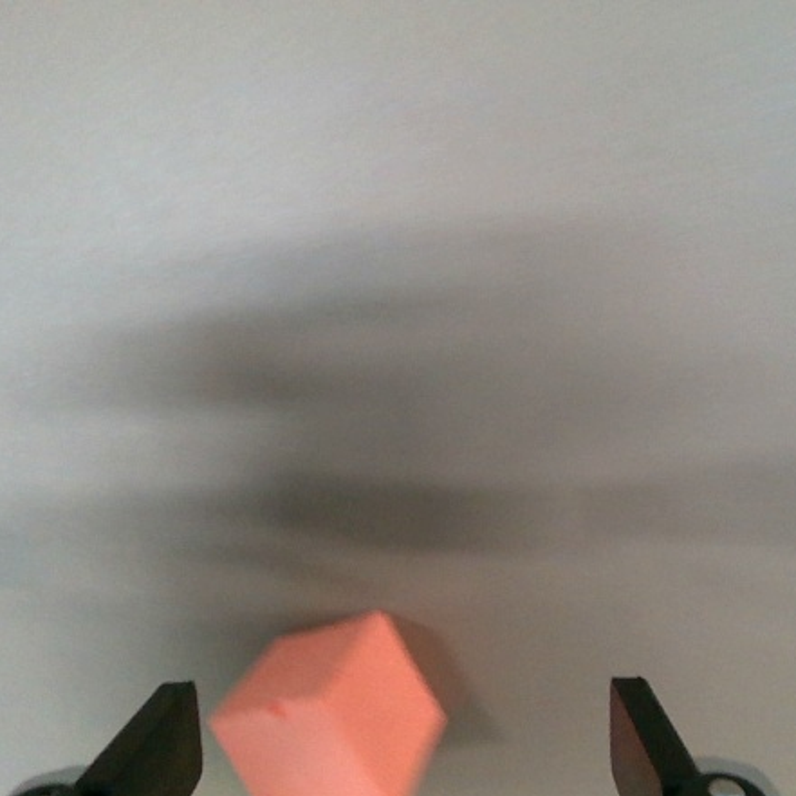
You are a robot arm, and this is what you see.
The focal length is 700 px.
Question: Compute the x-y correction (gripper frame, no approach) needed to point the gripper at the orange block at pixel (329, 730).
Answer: 3.1 cm to the left / 5.1 cm down

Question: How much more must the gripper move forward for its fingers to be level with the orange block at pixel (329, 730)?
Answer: ~7.3 cm

